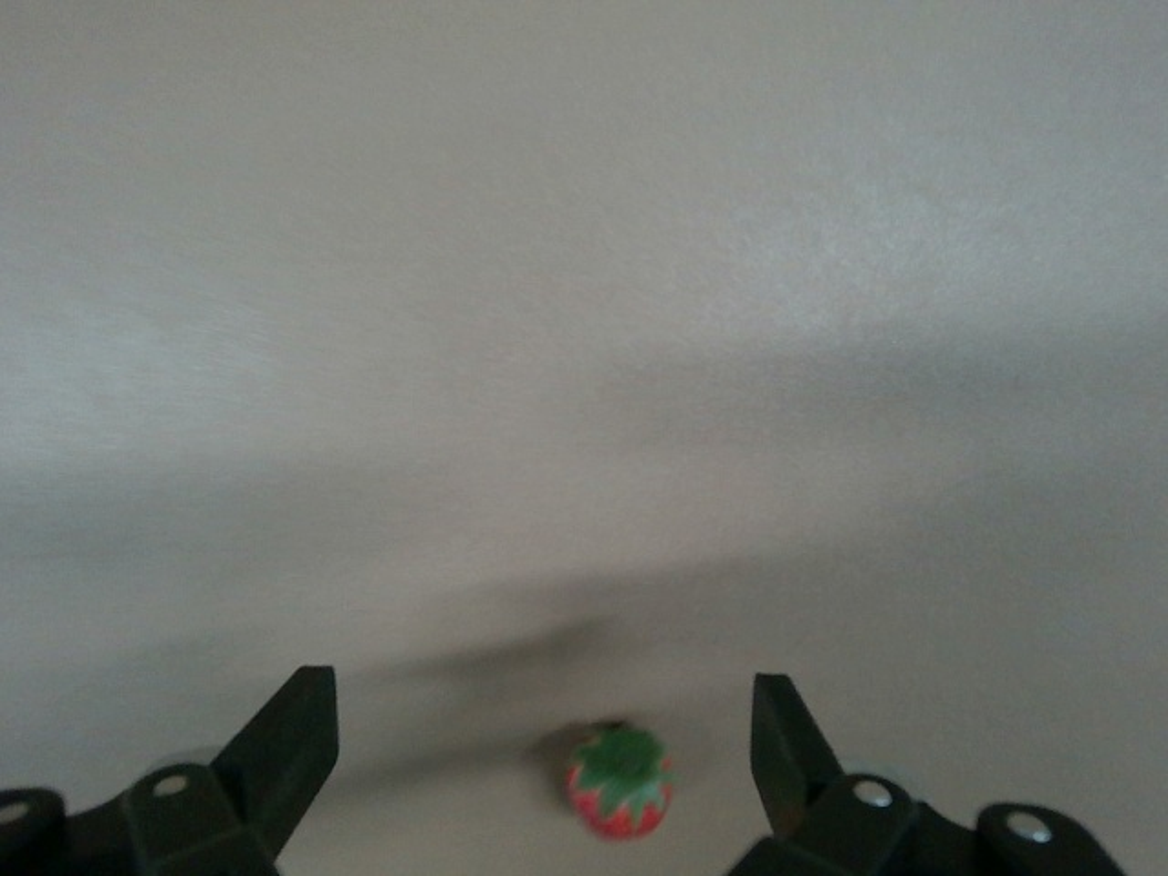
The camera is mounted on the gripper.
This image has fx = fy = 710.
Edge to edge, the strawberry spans 3.0 cm.
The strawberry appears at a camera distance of 20.4 cm.
